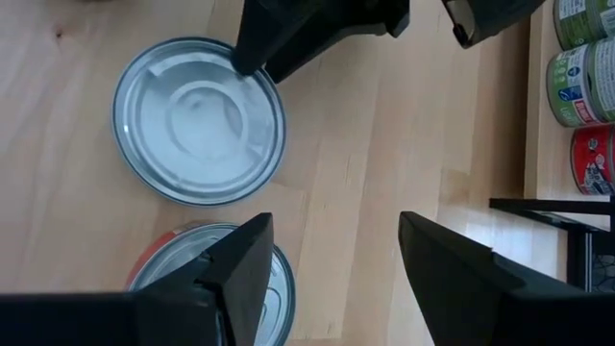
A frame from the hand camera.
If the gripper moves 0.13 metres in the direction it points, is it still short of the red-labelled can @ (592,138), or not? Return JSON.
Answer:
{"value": true}
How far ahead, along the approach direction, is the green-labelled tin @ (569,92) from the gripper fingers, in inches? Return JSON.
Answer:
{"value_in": 8.8}
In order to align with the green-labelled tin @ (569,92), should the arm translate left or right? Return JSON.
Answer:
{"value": "right"}
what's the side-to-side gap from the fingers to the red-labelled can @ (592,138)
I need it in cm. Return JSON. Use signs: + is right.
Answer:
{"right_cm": 29.9}
